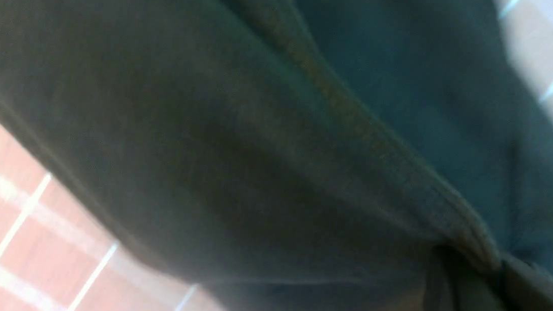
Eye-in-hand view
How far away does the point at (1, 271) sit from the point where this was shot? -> around 9.7 inches
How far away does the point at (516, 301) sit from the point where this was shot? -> around 3.4 inches
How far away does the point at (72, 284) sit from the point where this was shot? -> around 9.8 inches
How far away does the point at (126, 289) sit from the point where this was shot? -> around 9.9 inches
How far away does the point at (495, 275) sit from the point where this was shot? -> around 3.7 inches
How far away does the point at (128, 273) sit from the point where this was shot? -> around 9.8 inches
